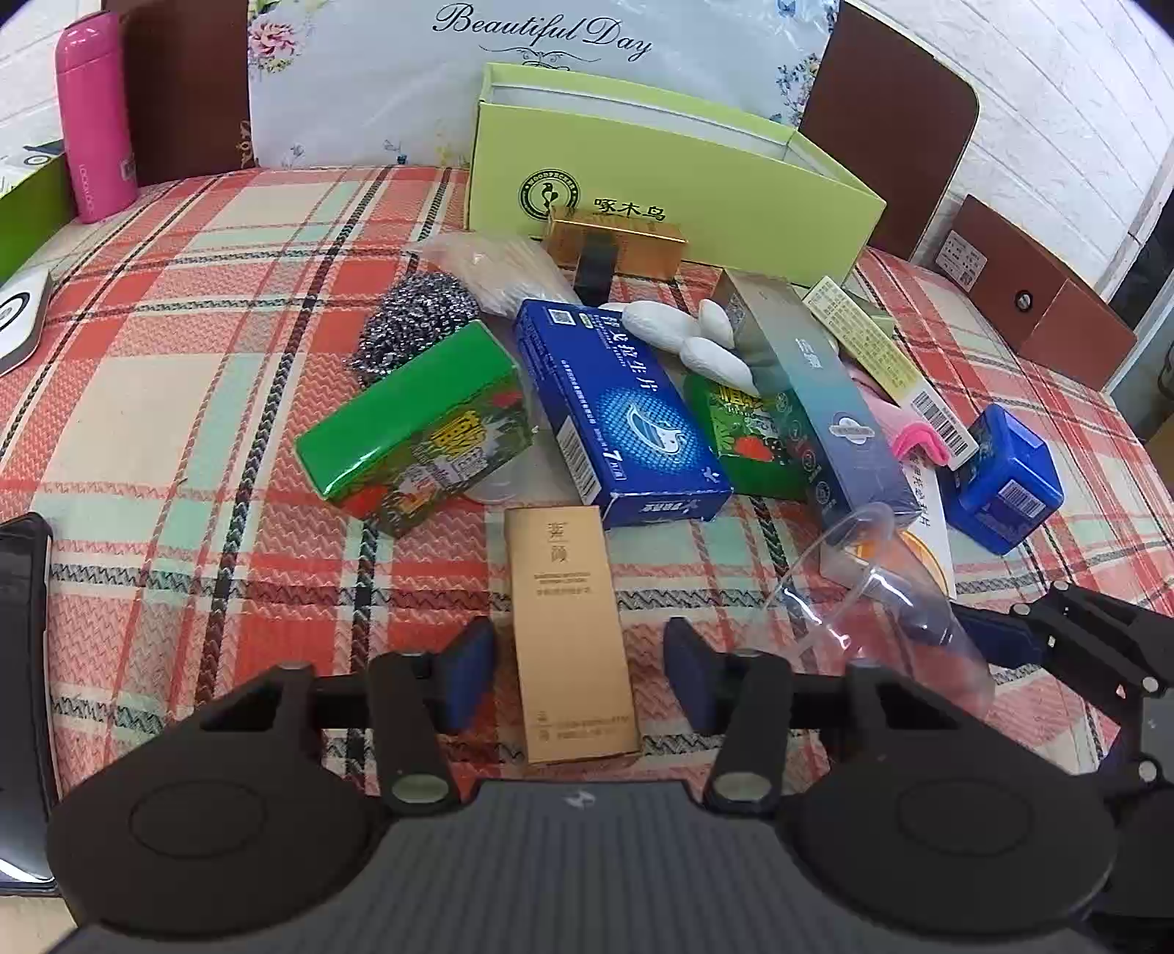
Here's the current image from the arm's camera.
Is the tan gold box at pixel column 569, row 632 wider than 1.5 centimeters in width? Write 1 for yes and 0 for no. 1
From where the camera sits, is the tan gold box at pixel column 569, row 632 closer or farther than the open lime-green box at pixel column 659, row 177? closer
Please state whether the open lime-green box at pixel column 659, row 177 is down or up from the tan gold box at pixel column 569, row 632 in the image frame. up
